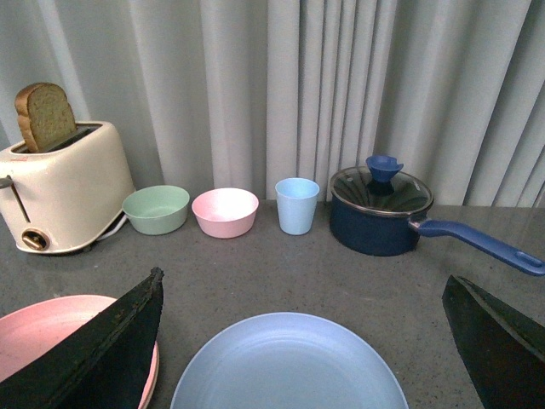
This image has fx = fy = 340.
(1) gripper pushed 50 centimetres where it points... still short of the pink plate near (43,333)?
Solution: no
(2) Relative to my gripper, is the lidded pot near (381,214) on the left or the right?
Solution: right
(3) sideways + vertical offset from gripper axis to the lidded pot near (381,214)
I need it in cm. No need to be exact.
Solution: right by 15 centimetres, then down by 19 centimetres
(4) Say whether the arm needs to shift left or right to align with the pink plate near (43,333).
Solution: left
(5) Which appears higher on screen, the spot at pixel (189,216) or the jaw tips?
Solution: the spot at pixel (189,216)
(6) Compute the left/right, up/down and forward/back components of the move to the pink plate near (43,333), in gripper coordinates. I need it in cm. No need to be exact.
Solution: left by 28 centimetres, then down by 26 centimetres, then forward by 19 centimetres
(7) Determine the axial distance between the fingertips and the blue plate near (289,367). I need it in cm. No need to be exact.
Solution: 16 centimetres
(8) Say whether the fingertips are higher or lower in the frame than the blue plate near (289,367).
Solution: higher
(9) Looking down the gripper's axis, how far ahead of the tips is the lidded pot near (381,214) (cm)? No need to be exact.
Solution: 35 centimetres
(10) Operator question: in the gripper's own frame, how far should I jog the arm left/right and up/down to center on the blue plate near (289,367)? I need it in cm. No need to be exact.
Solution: right by 1 centimetre, then down by 27 centimetres
